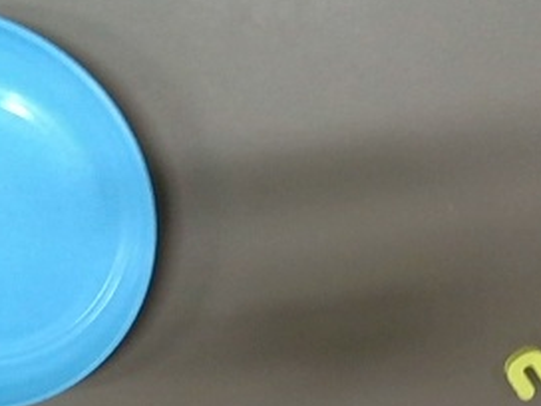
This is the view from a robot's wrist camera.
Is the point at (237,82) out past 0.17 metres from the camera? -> yep
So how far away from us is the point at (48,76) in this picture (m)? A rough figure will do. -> 0.37
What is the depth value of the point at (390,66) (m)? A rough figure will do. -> 0.37
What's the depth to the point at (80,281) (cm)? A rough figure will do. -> 39
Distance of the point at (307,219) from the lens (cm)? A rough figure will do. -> 39
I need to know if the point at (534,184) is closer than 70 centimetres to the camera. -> yep
